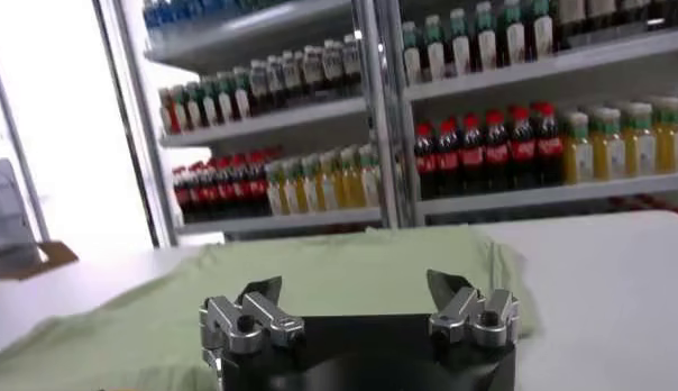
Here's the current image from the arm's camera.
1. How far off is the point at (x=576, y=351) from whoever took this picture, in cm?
26.4 cm
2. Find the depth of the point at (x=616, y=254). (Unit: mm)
376 mm
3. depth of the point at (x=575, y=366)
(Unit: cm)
25.1 cm
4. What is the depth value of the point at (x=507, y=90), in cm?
85.5 cm
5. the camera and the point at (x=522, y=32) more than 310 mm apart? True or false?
True
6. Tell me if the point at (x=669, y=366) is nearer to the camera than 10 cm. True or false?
False
